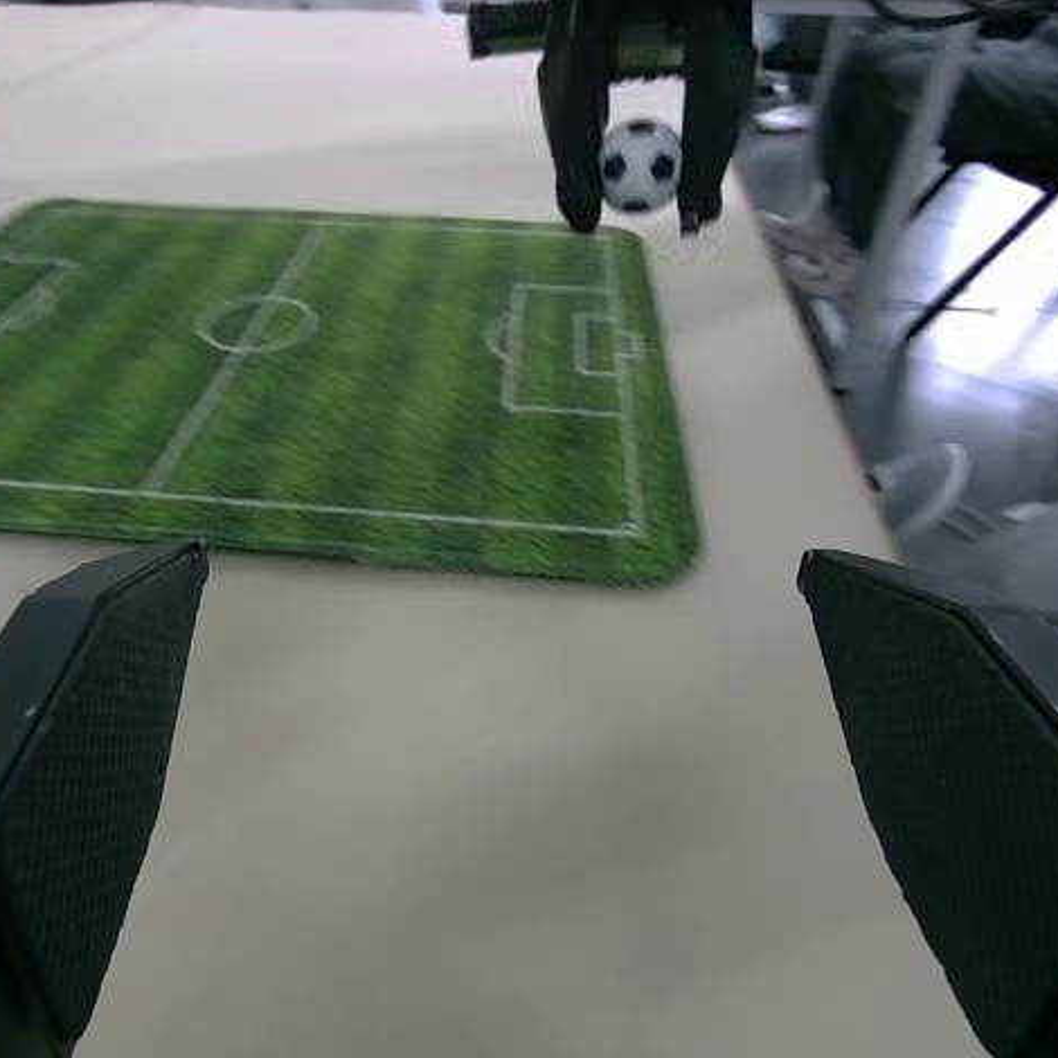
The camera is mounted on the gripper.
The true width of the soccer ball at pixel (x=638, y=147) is 1.9 centimeters.
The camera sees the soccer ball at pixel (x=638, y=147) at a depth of 21.8 centimeters.
